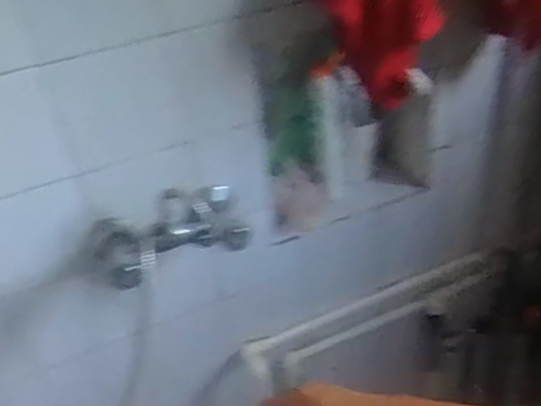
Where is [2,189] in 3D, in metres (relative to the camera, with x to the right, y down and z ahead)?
(-0.361, -0.019, 0.777)

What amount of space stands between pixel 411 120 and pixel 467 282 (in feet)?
1.35

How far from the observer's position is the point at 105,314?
86.9cm

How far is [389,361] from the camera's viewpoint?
1174 mm

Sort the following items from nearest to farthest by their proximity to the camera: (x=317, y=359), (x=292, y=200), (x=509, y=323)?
(x=292, y=200) < (x=317, y=359) < (x=509, y=323)

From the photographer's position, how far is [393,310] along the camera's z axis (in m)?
1.13

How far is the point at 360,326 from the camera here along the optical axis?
1.12m

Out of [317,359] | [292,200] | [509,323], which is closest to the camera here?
[292,200]

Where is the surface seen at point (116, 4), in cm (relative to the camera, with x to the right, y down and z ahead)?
(-18.9, -24.3, 70.8)

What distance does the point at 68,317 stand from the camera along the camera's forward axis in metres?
0.84

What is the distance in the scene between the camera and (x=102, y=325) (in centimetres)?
87.8

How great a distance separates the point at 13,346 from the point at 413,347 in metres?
0.76

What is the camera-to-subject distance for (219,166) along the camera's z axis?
0.85 m

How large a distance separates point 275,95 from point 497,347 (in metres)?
0.76

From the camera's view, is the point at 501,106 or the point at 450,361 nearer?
the point at 501,106

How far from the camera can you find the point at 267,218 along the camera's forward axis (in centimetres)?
90.4

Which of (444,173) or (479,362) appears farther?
(479,362)

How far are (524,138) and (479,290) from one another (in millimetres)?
327

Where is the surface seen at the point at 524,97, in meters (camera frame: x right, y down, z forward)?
(0.429, -0.179, 0.976)

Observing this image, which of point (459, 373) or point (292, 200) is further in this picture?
point (459, 373)

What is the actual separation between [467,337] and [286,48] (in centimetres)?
75.0

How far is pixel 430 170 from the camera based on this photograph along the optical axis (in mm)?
1011

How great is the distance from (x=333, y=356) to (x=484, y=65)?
0.59 metres
